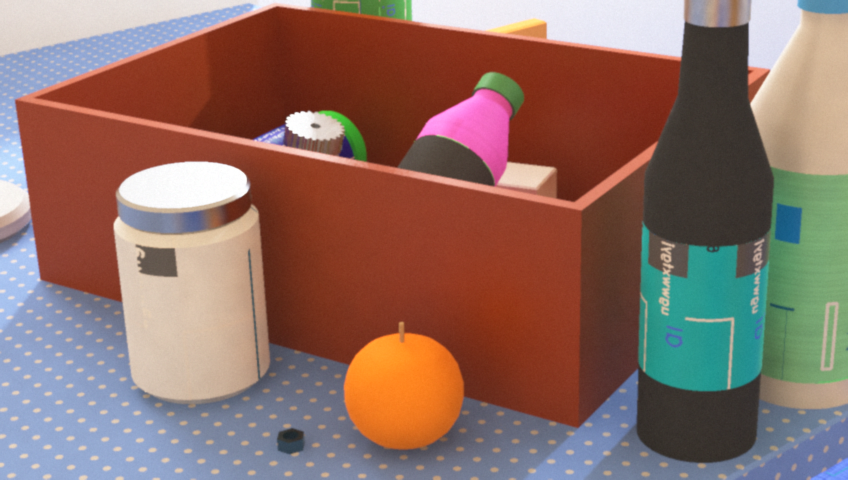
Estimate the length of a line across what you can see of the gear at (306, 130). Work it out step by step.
True size: about 3.9 cm
Edge pixels: (285, 126), (343, 137)
Size in pixels = sqrt((343 - 285)^2 + (137 - 126)^2) = 59 px
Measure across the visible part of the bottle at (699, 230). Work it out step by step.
True size: about 5.9 cm
Edge pixels: (642, 228), (770, 233)
Size in pixels = sqrt((770 - 642)^2 + (233 - 228)^2) = 128 px
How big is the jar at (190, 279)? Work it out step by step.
True size: about 12.9 cm
Edge pixels: (181, 163), (201, 403)
Size in pixels = sqrt((201 - 181)^2 + (403 - 163)^2) = 241 px
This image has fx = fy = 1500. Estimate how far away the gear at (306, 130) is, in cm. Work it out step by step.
Depth = focal length * true size / size in pixels = 1500 * 3.9 / 59 = 99.2 cm
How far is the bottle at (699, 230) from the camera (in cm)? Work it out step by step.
Depth = focal length * true size / size in pixels = 1500 * 5.9 / 128 = 69.1 cm
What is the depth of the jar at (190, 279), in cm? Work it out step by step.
Depth = focal length * true size / size in pixels = 1500 * 12.9 / 241 = 80.3 cm
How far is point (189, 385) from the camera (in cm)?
78.6
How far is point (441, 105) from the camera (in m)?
1.048
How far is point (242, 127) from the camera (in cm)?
108.7
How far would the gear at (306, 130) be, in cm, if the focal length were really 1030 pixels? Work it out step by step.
Depth = focal length * true size / size in pixels = 1030 * 3.9 / 59 = 68.1 cm
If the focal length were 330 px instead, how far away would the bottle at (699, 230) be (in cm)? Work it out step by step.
Depth = focal length * true size / size in pixels = 330 * 5.9 / 128 = 15.2 cm
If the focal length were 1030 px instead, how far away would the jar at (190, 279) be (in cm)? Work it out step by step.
Depth = focal length * true size / size in pixels = 1030 * 12.9 / 241 = 55.1 cm
